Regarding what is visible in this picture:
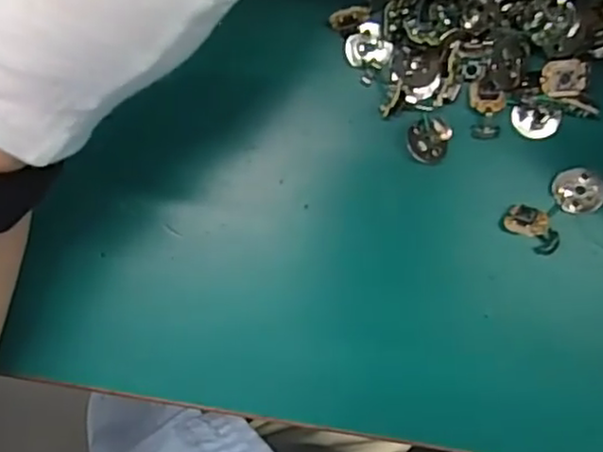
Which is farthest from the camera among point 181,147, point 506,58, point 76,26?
point 181,147

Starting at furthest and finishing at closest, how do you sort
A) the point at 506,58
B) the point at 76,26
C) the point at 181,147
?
the point at 181,147
the point at 506,58
the point at 76,26

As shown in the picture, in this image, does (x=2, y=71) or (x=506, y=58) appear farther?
(x=506, y=58)

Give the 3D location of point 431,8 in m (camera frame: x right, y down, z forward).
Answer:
(0.043, -0.071, 0.223)

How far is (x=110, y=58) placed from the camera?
5.41 inches

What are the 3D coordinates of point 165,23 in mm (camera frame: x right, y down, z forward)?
(-27, -41, 136)

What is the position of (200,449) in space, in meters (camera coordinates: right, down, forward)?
(-0.044, 0.099, 0.294)

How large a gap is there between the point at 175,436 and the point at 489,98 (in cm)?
20.3

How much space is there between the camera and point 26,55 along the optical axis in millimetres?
132

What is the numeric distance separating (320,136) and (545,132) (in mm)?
99

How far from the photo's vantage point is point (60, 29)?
0.13m

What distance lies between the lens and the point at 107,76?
0.14 m

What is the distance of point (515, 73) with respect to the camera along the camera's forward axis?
0.22m

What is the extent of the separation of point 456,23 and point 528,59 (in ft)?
0.09

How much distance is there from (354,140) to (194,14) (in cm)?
16.4

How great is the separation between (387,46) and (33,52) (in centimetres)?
12.8

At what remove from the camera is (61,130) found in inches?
5.80

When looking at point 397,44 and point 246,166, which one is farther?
point 246,166

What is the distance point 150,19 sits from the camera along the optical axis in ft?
0.44

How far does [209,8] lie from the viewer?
0.454ft

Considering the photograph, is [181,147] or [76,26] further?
[181,147]

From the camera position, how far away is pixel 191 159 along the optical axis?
27.6 centimetres
